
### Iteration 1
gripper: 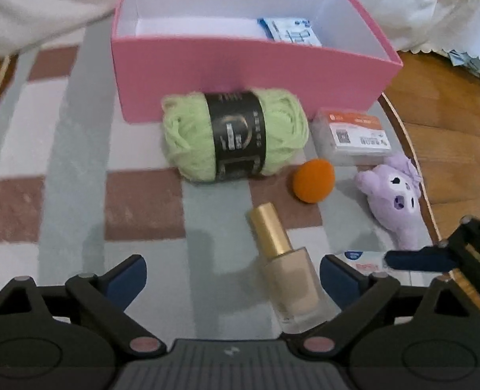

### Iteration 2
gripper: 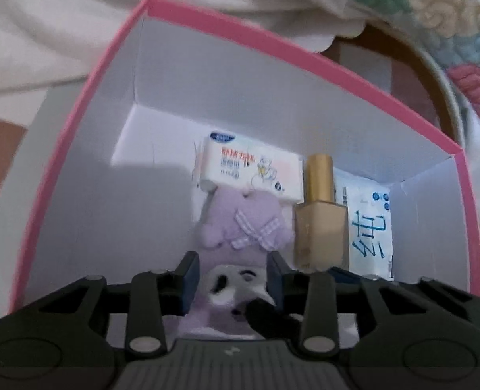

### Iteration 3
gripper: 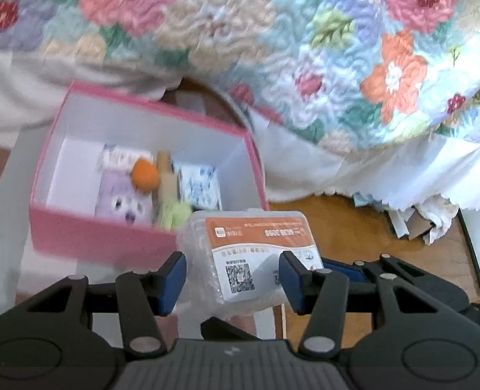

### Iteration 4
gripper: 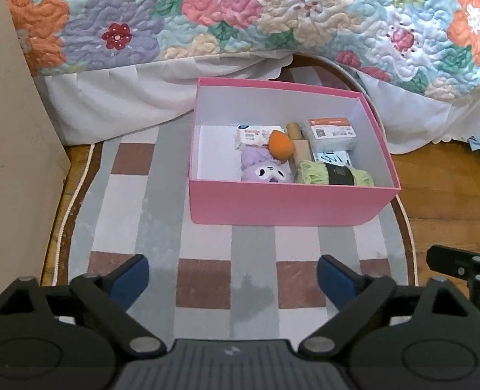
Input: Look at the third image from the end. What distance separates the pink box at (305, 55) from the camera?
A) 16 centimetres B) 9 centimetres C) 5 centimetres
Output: A
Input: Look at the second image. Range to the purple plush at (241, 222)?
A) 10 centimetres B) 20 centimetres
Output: B
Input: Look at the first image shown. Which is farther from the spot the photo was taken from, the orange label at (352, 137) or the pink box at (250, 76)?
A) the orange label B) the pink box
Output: A
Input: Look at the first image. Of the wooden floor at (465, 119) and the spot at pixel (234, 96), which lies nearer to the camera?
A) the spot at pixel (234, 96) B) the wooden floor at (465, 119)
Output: A
